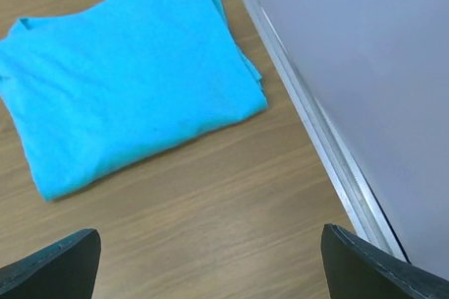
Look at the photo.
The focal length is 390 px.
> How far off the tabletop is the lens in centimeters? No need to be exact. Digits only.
39
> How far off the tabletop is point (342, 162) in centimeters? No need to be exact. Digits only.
0
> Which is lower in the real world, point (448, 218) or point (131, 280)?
point (131, 280)
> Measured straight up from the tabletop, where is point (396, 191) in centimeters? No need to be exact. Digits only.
4
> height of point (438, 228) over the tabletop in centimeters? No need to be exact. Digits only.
7
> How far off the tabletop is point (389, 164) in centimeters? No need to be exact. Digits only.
6
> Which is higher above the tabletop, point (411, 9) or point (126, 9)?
point (411, 9)
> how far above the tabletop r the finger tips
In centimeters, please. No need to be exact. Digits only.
24
